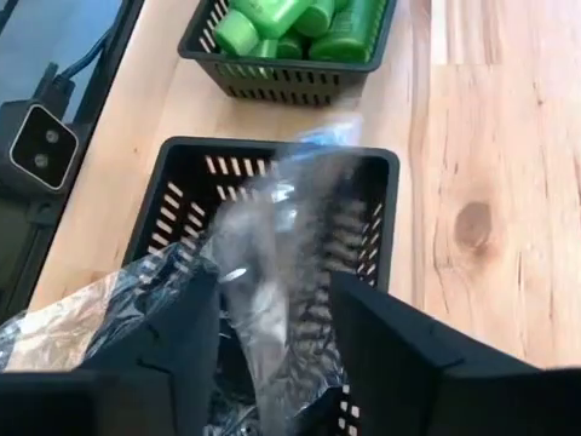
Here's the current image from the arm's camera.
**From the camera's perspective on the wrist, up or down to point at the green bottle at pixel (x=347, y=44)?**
up

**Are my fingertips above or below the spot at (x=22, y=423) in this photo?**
Above

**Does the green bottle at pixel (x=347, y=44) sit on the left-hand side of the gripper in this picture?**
No

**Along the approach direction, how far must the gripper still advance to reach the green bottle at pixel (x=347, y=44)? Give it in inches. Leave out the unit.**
5.9

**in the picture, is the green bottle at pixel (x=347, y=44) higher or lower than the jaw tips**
Higher

